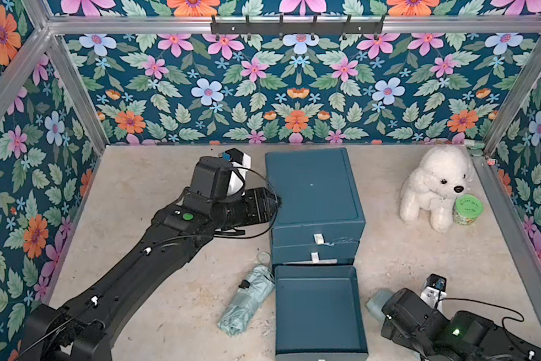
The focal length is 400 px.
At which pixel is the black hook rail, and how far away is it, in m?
(315, 28), 0.936 m
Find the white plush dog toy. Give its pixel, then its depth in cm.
(444, 174), 92.3 cm
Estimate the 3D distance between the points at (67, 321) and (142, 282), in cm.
9.3
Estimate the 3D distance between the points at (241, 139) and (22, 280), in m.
0.672
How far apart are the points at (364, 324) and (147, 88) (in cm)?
81.4
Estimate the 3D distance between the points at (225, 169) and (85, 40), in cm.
61.4
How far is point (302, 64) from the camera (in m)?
1.056
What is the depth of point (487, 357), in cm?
55.0
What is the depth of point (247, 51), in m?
1.026
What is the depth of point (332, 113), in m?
1.174
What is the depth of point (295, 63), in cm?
105.2
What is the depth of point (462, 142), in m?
1.244
